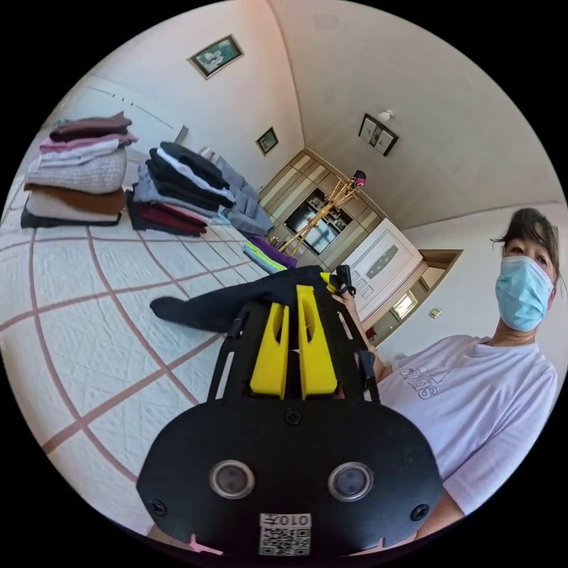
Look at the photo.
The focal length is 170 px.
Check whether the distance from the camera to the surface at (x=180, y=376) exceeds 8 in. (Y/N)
Y

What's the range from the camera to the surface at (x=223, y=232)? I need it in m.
About 1.262 m

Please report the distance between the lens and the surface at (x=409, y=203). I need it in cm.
About 292.0 cm

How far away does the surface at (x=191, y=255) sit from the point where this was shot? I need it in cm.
About 68.7 cm

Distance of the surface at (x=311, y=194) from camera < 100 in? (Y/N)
N

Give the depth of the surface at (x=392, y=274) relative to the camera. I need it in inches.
About 109.1 in

